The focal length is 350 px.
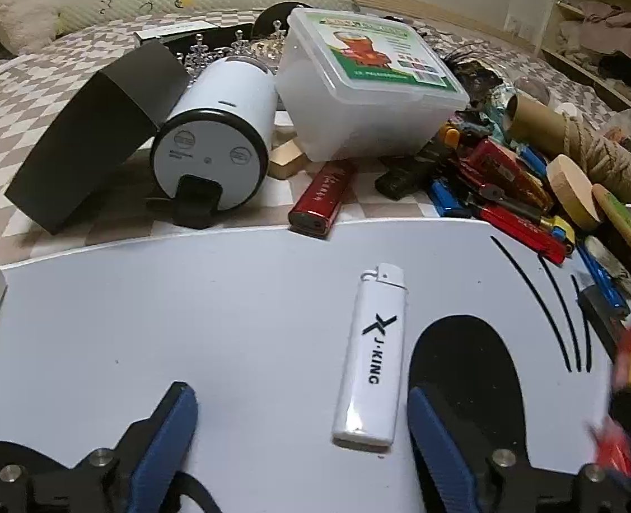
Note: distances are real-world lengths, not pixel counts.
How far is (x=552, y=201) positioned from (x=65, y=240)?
33.9 cm

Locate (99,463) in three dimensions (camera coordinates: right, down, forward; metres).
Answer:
(-0.053, 0.049, 0.061)

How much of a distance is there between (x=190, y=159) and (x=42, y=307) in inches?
4.07

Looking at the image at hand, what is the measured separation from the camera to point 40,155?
0.422 feet

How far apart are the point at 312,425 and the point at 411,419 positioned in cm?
3.4

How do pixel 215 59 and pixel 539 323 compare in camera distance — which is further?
pixel 215 59

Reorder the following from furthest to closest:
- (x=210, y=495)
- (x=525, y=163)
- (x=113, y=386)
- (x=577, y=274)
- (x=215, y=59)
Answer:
(x=215, y=59) > (x=525, y=163) > (x=577, y=274) > (x=113, y=386) > (x=210, y=495)

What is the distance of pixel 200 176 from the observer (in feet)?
0.55

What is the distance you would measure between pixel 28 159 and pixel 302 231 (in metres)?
0.15

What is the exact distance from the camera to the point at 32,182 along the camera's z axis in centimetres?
13.7

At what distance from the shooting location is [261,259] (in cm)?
15.9

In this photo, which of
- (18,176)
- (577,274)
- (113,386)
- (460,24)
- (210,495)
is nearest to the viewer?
(210,495)

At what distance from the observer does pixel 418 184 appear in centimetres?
22.4

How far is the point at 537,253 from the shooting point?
19.5 centimetres

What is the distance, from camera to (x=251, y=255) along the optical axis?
16.0 centimetres

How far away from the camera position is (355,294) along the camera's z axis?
0.15 m

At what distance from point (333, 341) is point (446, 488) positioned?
2.86 inches

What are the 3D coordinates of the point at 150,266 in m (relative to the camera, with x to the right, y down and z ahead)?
(-0.077, 0.003, 0.149)

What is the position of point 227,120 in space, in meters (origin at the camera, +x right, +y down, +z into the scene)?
(-0.040, -0.065, 0.148)

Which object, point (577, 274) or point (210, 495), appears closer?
point (210, 495)

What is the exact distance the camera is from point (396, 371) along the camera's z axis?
11.8cm

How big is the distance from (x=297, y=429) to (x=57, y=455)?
3.57 inches

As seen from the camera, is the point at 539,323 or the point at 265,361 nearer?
the point at 265,361
